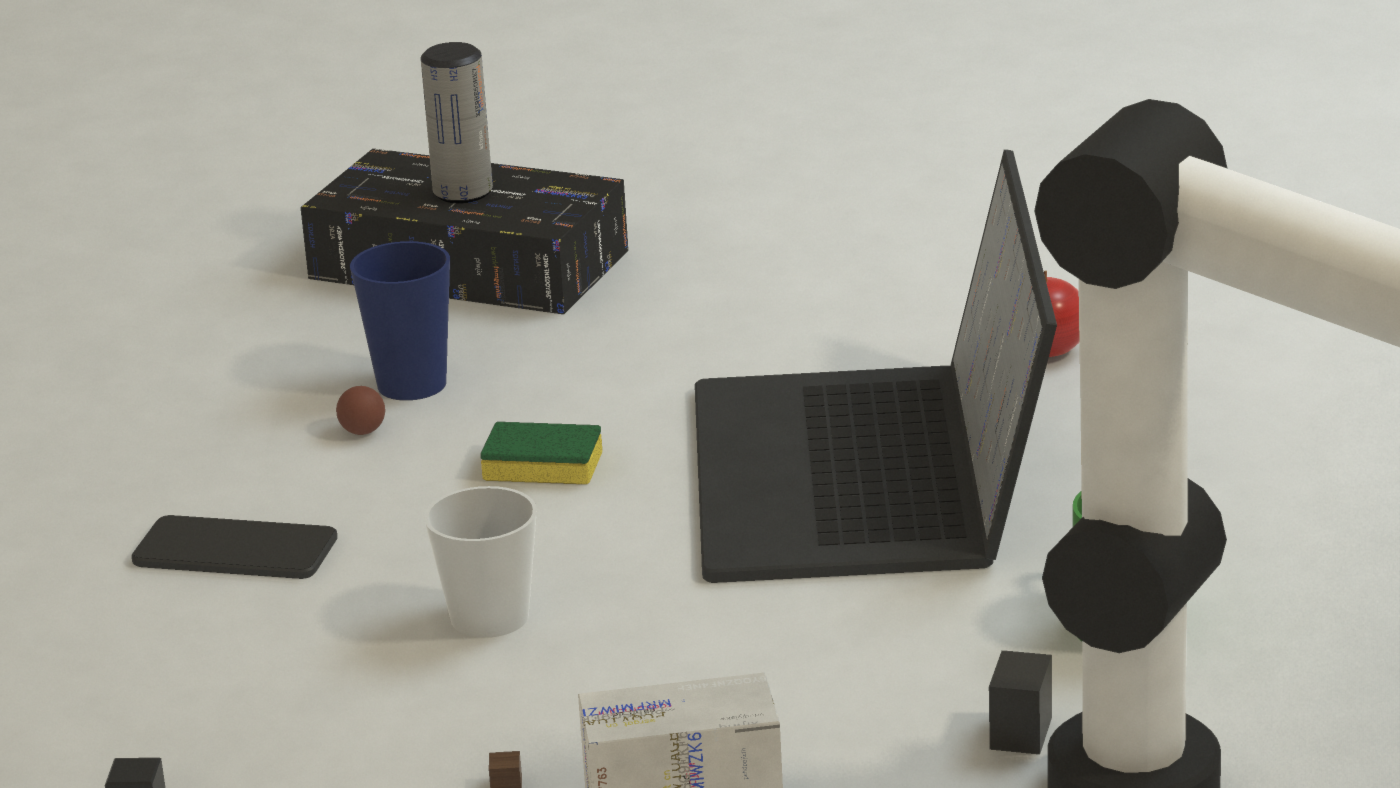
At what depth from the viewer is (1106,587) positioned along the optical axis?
224.3cm

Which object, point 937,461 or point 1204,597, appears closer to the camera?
point 1204,597

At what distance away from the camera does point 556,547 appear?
8.842 ft

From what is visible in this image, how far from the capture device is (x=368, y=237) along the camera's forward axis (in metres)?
3.106

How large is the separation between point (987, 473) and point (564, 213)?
570mm

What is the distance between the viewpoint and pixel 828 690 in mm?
2492

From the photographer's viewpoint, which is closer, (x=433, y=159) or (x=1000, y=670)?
(x=1000, y=670)

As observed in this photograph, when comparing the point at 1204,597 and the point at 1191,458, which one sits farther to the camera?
the point at 1191,458

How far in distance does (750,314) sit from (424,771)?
2.415 ft

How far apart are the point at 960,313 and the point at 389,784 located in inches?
32.30

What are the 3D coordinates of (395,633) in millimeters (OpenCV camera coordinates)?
(-223, 175, 2592)

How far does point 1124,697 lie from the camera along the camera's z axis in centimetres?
229.1

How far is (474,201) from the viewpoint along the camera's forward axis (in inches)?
122.48

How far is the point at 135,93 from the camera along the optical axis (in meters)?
3.574

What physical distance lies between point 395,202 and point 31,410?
38.1 cm

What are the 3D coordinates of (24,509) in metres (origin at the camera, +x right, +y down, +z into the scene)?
(-0.533, 0.091, 2.793)

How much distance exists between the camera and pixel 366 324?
2908 millimetres
